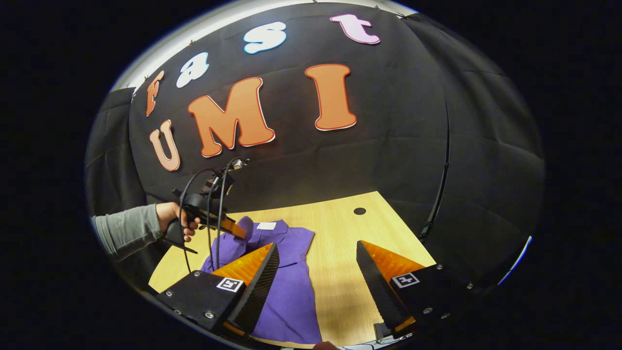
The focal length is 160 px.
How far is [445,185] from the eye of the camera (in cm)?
61.0

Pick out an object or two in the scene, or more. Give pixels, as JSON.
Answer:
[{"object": "grey sleeve", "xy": [126, 231]}]

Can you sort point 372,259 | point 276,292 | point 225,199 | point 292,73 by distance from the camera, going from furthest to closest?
point 225,199
point 292,73
point 276,292
point 372,259

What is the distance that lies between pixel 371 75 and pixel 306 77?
23.9cm

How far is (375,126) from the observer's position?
55.0 cm

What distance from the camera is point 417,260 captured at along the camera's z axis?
0.323m

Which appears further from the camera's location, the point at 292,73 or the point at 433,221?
the point at 433,221

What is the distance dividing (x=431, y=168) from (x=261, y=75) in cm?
90.3

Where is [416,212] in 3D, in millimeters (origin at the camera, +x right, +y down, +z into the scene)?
(611, 213, 757)

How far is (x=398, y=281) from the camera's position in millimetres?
64

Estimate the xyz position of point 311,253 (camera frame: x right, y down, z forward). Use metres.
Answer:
(-0.005, 0.268, 0.454)

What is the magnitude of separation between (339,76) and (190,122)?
0.630 metres

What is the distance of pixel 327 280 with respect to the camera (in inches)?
13.36

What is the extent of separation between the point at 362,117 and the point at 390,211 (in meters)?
0.448

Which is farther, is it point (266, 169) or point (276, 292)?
point (266, 169)

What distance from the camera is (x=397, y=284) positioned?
0.061 m

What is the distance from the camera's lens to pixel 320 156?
0.621 meters

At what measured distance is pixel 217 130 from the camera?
1.665ft
